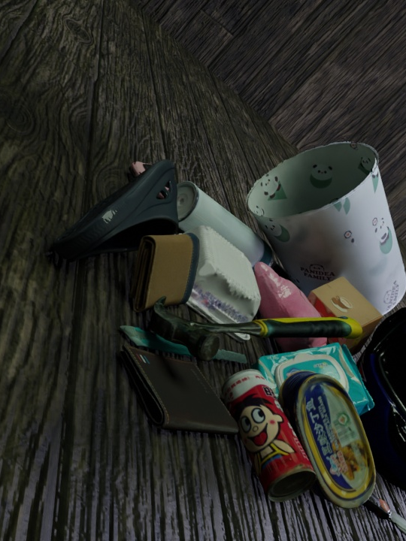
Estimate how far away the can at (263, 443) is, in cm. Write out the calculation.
Edges: (240, 372), (296, 497)
Actual size across the view ≈ 14.2 cm
Size in pixels = sqrt((296 - 240)^2 + (497 - 372)^2) = 137 px
Focal length ≈ 690 px
Distance = focal length * actual size / size in pixels = 690 * 14.2 / 137 = 71.5 cm
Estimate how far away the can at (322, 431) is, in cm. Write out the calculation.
Edges: (302, 371), (359, 506)
Actual size across the view ≈ 15.7 cm
Size in pixels = sqrt((359 - 302)^2 + (506 - 371)^2) = 147 px
Distance = focal length * actual size / size in pixels = 690 * 15.7 / 147 = 73.7 cm
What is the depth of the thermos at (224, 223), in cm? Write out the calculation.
Edges: (177, 187), (273, 263)
Actual size across the view ≈ 19.2 cm
Size in pixels = sqrt((273 - 177)^2 + (263 - 187)^2) = 122 px
Distance = focal length * actual size / size in pixels = 690 * 19.2 / 122 = 108.6 cm
